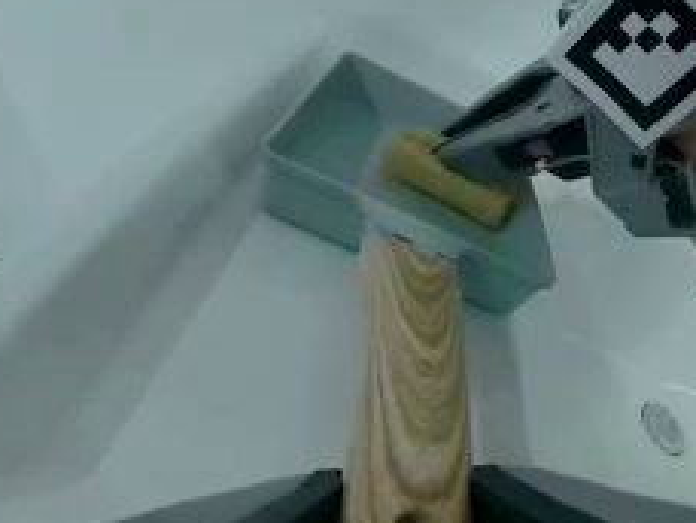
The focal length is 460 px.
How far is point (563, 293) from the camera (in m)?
0.47
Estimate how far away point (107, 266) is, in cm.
14.6
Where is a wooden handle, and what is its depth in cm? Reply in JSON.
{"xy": [408, 466], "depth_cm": 10.0}
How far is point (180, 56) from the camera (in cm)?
49.7
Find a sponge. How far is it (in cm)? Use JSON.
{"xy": [408, 162], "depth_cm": 30.0}
